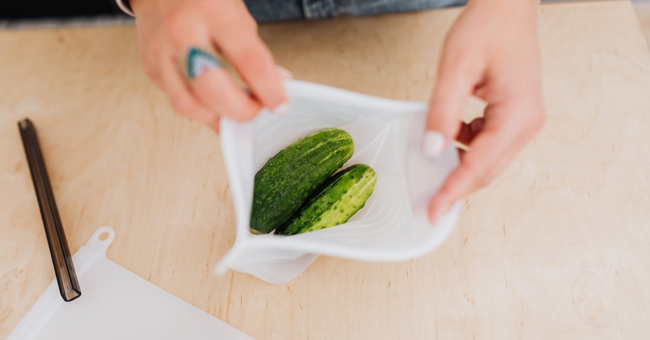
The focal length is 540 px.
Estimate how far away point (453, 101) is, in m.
0.340
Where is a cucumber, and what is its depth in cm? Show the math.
Location: (296, 177)
Edge pixels: (250, 222), (344, 131)
Size in the image = sqrt((344 - 250)^2 + (222 - 131)^2) = 131 px
Actual size: about 10.0 cm
Distance = focal length * actual size / size in the image = 540 * 10.0 / 131 = 41.2 cm
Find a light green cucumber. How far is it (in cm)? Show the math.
Location: (334, 200)
Edge pixels: (275, 233), (374, 172)
Size in the image = sqrt((374 - 275)^2 + (233 - 172)^2) = 116 px
Actual size: about 8.8 cm
Distance = focal length * actual size / size in the image = 540 * 8.8 / 116 = 41.0 cm
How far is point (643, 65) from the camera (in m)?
0.545
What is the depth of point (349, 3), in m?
0.584
